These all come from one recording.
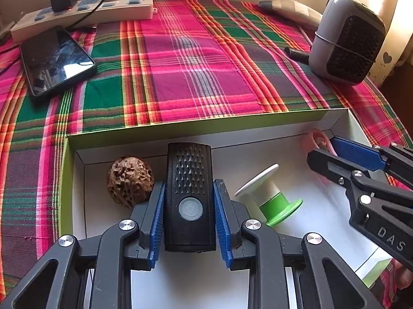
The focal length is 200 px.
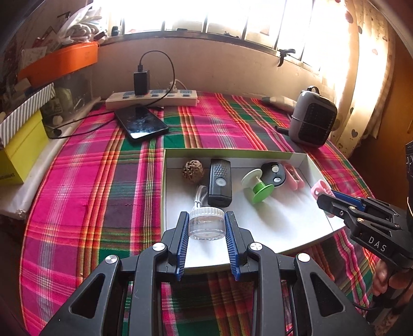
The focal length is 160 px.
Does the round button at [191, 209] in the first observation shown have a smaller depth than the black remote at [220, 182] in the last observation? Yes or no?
Yes
